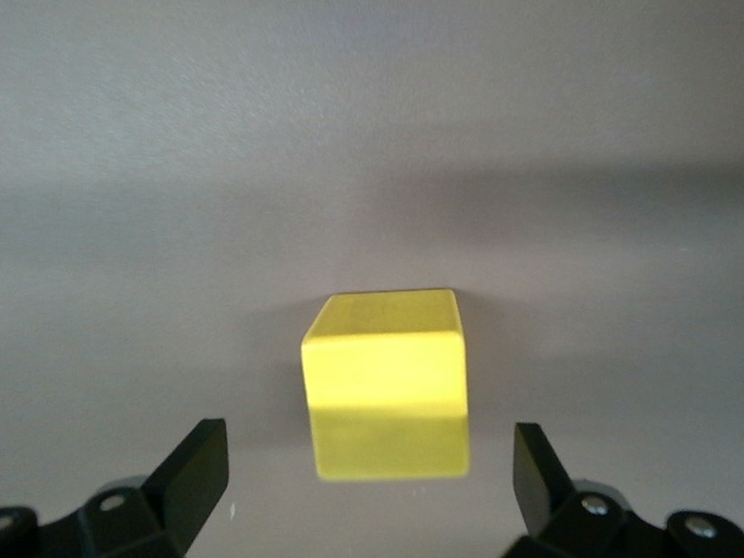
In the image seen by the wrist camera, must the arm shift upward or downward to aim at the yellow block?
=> up
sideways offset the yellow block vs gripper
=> 0.3 cm to the right
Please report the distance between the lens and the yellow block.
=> 14.9 cm
